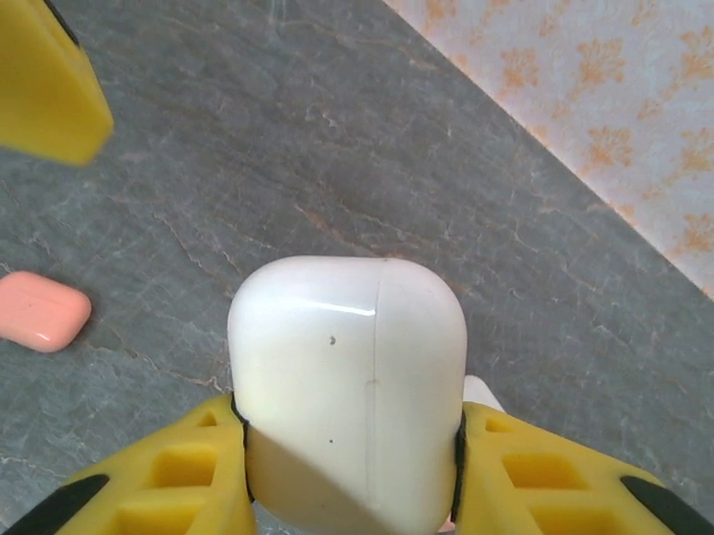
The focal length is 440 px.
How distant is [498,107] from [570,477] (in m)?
0.552

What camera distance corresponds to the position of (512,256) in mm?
435

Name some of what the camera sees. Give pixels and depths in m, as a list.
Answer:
- white case (347, 390): 0.073 m

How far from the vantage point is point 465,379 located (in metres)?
0.341

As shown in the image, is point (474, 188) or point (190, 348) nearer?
point (190, 348)

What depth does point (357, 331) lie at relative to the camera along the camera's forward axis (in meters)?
0.072

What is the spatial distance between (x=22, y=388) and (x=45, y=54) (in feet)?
0.848

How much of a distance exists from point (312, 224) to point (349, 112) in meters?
0.155

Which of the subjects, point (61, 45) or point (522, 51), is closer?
point (61, 45)

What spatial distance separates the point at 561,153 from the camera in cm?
53.7

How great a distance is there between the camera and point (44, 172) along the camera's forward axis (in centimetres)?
34.8

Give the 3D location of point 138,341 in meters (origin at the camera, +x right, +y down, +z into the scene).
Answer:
(-0.157, 0.055, 0.306)

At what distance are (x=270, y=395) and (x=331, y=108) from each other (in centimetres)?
43.5

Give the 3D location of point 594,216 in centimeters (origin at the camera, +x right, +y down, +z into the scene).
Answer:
(26.6, -5.4, 49.6)

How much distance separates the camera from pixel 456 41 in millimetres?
572

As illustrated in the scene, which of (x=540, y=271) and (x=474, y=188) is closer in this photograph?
(x=540, y=271)

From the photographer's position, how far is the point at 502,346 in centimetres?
38.3

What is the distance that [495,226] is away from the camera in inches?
17.63
